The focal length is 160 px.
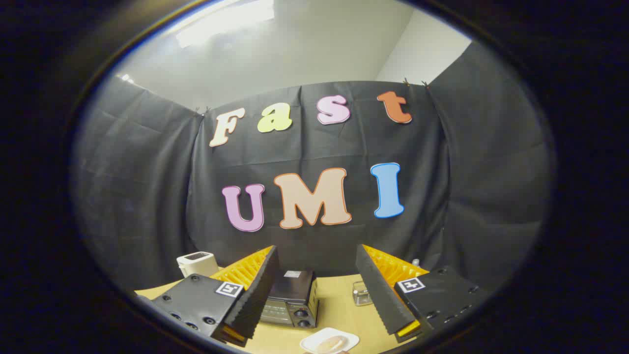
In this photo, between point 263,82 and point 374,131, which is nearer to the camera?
point 374,131

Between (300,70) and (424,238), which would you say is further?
(300,70)

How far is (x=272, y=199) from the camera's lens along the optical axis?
2.599 ft

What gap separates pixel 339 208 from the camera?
2.470ft

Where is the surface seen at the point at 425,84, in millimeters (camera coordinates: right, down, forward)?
(820, -872, 785)

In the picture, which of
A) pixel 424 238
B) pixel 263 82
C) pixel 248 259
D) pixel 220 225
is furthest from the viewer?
pixel 263 82

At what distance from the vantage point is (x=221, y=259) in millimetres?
767

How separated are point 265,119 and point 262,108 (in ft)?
0.432

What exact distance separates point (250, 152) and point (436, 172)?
1075 mm

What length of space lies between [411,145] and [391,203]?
0.384 m

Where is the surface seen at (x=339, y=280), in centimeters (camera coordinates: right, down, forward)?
(10.5, 56.2, 67.3)

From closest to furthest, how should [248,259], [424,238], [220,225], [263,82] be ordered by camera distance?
[248,259], [424,238], [220,225], [263,82]

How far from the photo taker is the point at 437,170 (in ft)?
2.391

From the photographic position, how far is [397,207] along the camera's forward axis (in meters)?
0.728

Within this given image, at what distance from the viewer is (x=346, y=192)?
0.762m

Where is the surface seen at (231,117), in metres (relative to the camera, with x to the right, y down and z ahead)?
(-0.632, -0.544, 0.951)

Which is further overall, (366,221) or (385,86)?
(385,86)

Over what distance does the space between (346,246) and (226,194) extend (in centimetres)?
73.2

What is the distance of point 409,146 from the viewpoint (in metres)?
0.763

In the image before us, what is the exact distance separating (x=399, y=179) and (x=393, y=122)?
0.379m

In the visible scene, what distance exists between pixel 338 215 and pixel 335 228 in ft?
0.241

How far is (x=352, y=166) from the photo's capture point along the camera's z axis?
777mm

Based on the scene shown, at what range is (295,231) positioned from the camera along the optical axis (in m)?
0.759
